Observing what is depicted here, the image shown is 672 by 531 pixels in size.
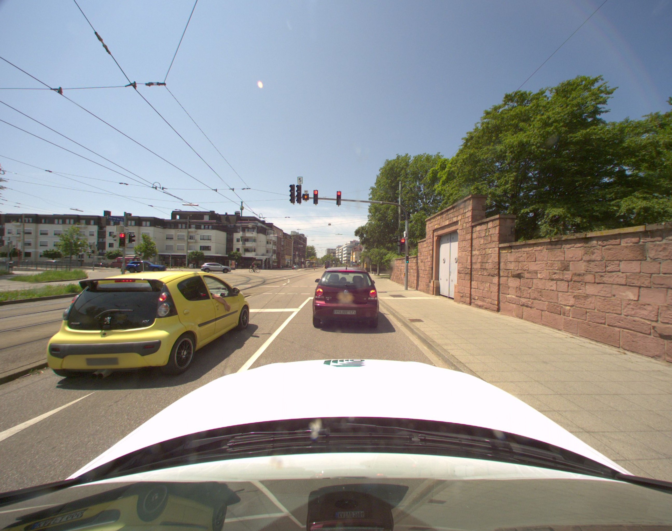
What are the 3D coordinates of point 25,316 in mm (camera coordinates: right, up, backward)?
(-8610, -1430, -6869)

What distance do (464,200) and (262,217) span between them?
16.1m

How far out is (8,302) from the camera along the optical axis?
8.54 metres

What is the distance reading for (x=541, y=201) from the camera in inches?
508

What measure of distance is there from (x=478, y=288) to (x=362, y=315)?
482cm

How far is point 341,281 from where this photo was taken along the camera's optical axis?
25.0ft

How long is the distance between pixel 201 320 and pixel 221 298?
0.70 m

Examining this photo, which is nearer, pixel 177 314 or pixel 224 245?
pixel 177 314

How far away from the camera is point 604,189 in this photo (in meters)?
13.7

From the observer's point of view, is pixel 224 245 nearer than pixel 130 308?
No

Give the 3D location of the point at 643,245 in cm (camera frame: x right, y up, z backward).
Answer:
(459, 27, -382)

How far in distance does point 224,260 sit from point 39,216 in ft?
146

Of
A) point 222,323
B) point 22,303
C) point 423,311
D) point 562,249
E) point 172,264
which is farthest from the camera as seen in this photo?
point 172,264

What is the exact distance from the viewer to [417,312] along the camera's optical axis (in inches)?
297

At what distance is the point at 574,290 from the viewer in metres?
4.99

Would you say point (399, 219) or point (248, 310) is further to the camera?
point (399, 219)

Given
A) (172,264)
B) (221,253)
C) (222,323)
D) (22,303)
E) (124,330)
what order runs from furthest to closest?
1. (221,253)
2. (172,264)
3. (22,303)
4. (222,323)
5. (124,330)

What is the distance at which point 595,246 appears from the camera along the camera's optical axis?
4.56 m

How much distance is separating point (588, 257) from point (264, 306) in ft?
28.6

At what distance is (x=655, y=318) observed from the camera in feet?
12.0

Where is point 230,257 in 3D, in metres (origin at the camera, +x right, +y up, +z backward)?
(-28.89, 1.82, -66.03)

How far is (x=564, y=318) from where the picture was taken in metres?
5.22

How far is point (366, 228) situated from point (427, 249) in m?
14.2
